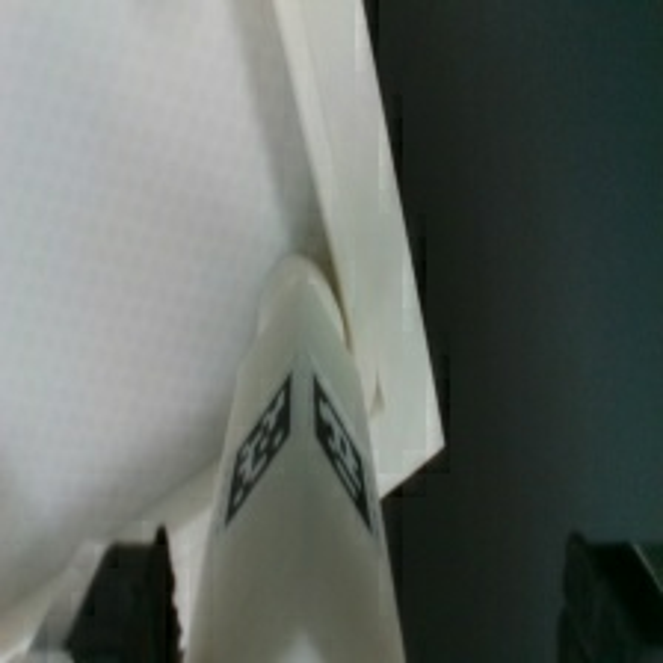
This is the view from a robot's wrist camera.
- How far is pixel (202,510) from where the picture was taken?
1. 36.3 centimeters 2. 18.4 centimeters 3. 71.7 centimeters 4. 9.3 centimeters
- 2
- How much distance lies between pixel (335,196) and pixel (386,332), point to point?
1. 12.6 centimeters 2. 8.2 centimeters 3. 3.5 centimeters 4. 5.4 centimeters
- 3
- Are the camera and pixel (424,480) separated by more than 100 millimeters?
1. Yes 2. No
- 1
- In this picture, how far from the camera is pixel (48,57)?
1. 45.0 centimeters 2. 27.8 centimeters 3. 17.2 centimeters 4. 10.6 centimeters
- 3
